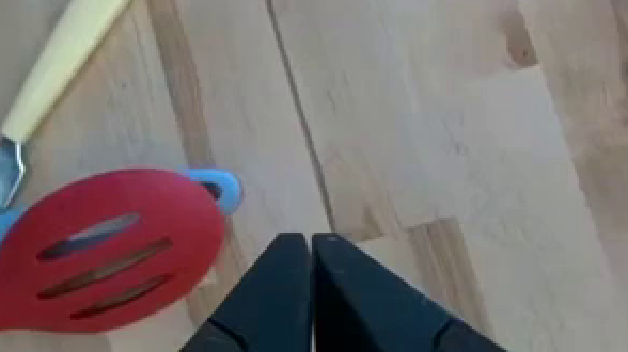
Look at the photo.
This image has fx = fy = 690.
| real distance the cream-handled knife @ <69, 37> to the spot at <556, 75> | 180 mm |
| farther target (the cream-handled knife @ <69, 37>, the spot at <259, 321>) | The cream-handled knife @ <69, 37> |
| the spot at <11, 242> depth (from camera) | 230 mm |
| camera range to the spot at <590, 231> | 249 mm |
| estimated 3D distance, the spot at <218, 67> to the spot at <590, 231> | 143 mm |
